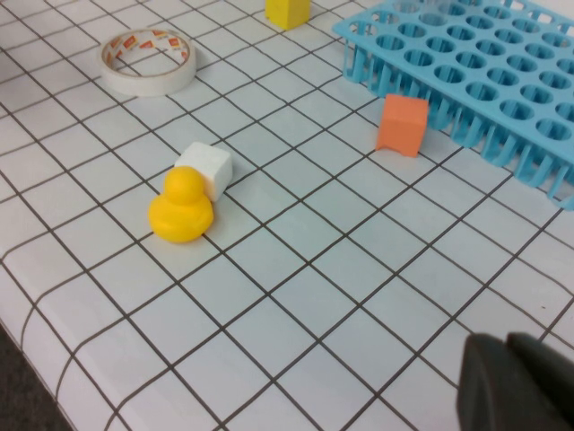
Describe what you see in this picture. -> A white surface with a dark grid holds a small yellow duck-like toy, white, orange and yellow blocks, a roll of tape and a blue rack with round holes, with dark gripper fingers at the lower right.
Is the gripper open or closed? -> It looks closed or nearly closed.
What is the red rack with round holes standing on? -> The rack with round holes is blue, not red, and it stands on a white surface with dark grid lines.
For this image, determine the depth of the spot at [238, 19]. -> 62.7 cm.
